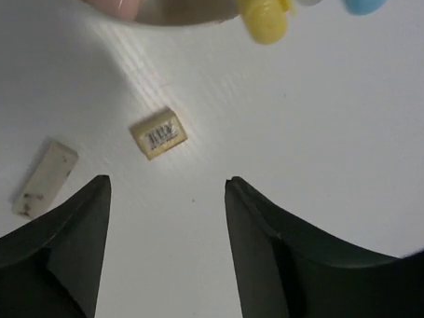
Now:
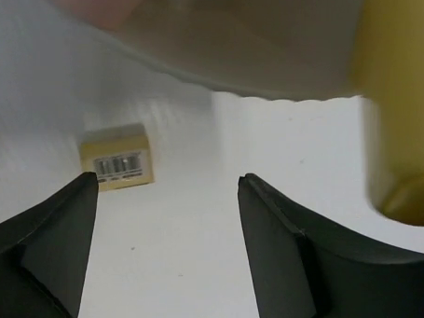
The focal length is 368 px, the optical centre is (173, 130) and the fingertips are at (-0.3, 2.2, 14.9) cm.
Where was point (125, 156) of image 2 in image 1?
[163, 125]
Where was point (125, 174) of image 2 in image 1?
[167, 138]
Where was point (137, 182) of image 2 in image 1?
[176, 141]
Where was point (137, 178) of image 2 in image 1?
[176, 138]
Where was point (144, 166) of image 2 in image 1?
[178, 128]
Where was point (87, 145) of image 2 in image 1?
[136, 128]
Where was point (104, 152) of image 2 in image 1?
[149, 128]
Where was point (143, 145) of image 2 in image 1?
[171, 115]
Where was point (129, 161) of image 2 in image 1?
[166, 128]
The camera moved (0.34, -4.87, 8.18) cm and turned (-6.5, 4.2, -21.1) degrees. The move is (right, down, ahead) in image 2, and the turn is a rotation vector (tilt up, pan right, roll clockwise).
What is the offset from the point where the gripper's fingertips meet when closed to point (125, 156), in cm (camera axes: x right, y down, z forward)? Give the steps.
In image 1: (163, 125)
Lens distortion: small
Without the rotation = (163, 125) rotated by (6.5, -4.2, 21.1) degrees = (146, 76)
Disparity in y = 76 - 156 = -80 px
Pixels from centre = 76 - 130 = -54 px
Depth = (focal length · move down - pixels from centre · move ahead) / disparity = (368 · (-4.87) - (-54) · 8.18) / (-80) = (-1792.16 - (-441.72)) / (-80) = -1350.44 / (-80) = 16.9 cm
Right of the camera = (x - centre x) · depth / focal length = (125 - 173) · 16.9 / 368 = -2.2 cm
Down from the camera = (y - centre y) · depth / focal length = (156 - 130) · 16.9 / 368 = 1.2 cm
From the fingertips = (right, down, depth) - fingertips = (-2.2, 1.2, 16.9) - (-0.3, 2.2, 14.9) = (-1.9, -1.0, 2.0) cm
Would the fingertips close on that exact spot? no
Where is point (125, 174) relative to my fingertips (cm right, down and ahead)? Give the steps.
In image 1: (167, 138)
Lens distortion: small
Without the rotation = (167, 138) rotated by (6.5, -4.2, 21.1) degrees = (146, 89)
Disparity in y = 89 - 174 = -85 px
Pixels from centre = 89 - 130 = -41 px
Depth = (focal length · move down - pixels from centre · move ahead) / disparity = (368 · (-4.87) - (-41) · 8.18) / (-85) = (-1792.16 - (-335.38)) / (-85) = -1456.78 / (-85) = 17.1 cm
Right of the camera = (x - centre x) · depth / focal length = (125 - 173) · 17.1 / 368 = -2.2 cm
Down from the camera = (y - centre y) · depth / focal length = (174 - 130) · 17.1 / 368 = 2.0 cm
From the fingertips = (right, down, depth) - fingertips = (-2.2, 2.0, 17.1) - (-0.3, 2.2, 14.9) = (-1.9, -0.2, 2.2) cm
Would the fingertips close on that exact spot? no
